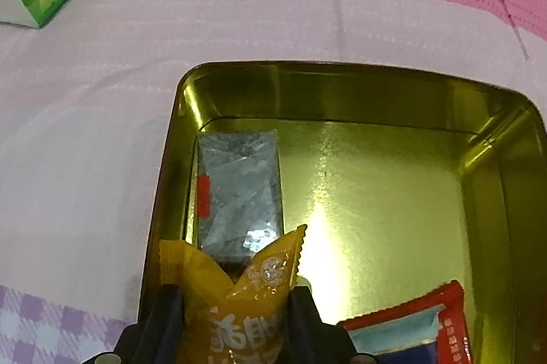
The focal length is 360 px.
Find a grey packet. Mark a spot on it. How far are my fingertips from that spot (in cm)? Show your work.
Where the fingertips would meet: at (231, 295), depth ≈ 13.1 cm
Grey packet: at (241, 186), depth ≈ 14.8 cm
Forward = object depth - fingertip depth = 14.8 - 13.1 = 1.7 cm
Right of the fingertips ≈ 0.4 cm
Down from the fingertips ≈ -4.1 cm
Distance = √(forward² + right² + down²) = √(1.7² + 0.4² + (-4.1)²) = 4.5 cm
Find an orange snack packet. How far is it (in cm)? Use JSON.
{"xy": [241, 331], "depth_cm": 11.1}
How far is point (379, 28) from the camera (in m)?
0.201
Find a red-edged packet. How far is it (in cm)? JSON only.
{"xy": [423, 331], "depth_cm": 11.8}
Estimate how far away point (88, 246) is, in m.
0.175
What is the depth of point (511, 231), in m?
0.151
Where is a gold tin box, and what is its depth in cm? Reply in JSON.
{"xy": [516, 181], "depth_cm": 14.6}
